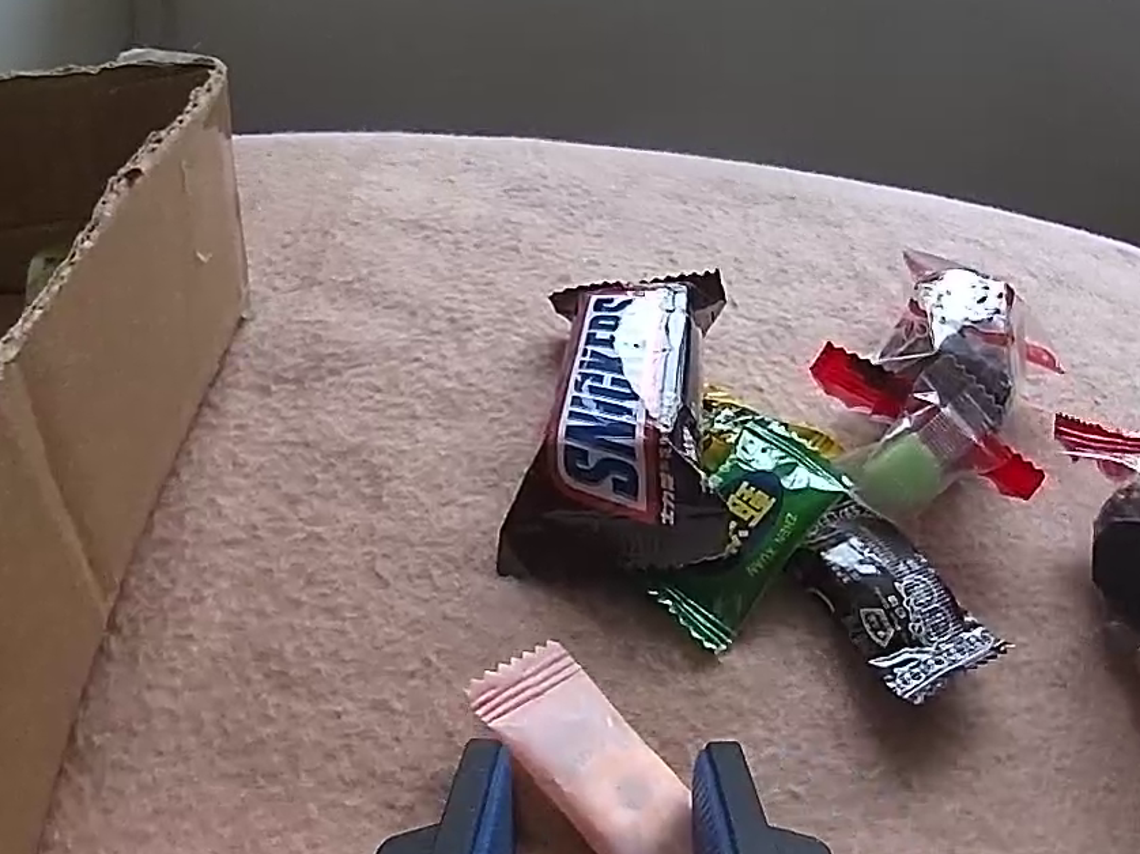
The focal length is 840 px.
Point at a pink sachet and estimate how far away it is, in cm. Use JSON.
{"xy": [623, 798], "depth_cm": 11.9}
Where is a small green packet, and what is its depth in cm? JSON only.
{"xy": [774, 486], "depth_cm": 15.7}
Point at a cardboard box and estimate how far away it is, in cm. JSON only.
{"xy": [11, 437], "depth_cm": 8.5}
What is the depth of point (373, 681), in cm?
13.3
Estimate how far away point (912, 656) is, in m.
0.14
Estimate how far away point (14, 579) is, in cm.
9.1
